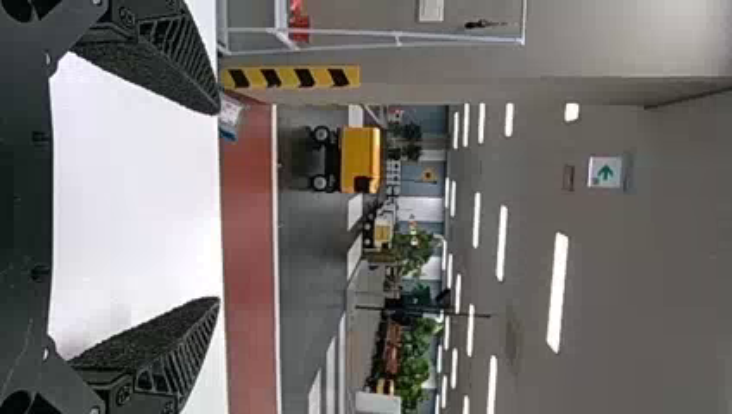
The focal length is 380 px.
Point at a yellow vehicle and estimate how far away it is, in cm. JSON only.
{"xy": [351, 144], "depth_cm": 410.1}
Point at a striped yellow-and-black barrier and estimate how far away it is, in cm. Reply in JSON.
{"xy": [275, 76], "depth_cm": 206.8}
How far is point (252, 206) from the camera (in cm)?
272.8
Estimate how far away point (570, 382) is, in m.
3.695
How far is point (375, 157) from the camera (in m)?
4.167
